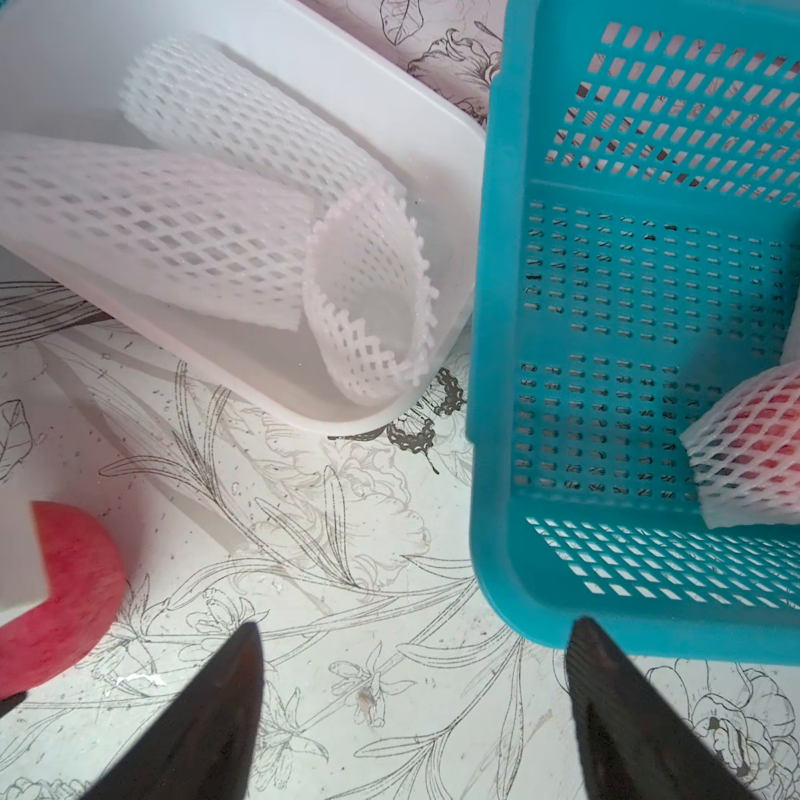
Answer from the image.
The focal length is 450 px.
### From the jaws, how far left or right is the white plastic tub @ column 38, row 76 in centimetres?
left by 18.5cm

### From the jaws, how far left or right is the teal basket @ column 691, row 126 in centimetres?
right by 15.0cm

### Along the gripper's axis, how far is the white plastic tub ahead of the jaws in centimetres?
19.4cm

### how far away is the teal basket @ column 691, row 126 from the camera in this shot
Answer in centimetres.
24.8cm

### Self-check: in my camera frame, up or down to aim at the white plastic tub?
up

